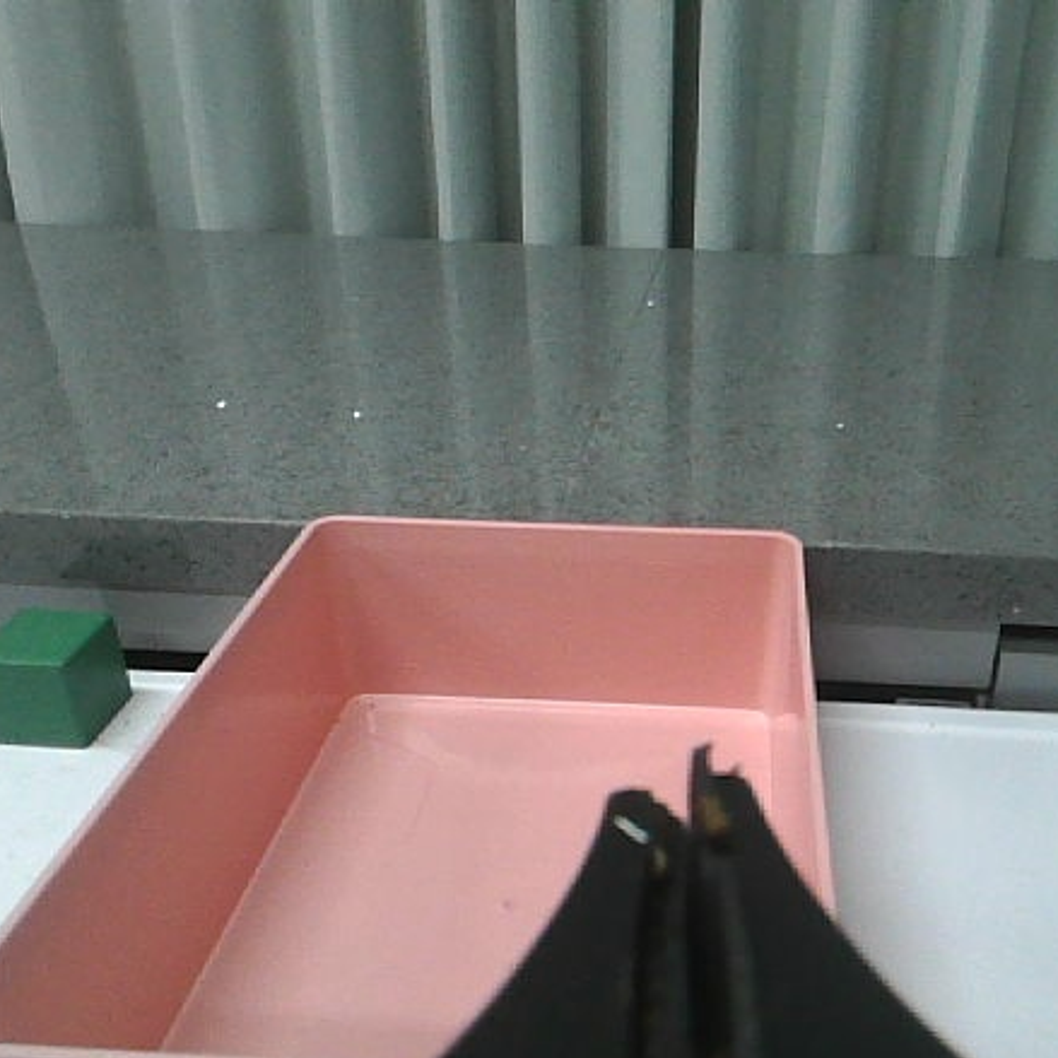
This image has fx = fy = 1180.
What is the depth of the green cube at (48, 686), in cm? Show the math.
True span: about 6.7 cm
Opposite edges: (48, 610), (48, 745)
Apparent span = 745 - 610 = 135 px
Distance from the camera = focal length * true span / apparent span = 1180 * 6.7 / 135 = 58.6 cm
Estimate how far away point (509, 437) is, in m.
0.71
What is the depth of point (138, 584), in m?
0.62
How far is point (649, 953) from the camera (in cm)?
8.5
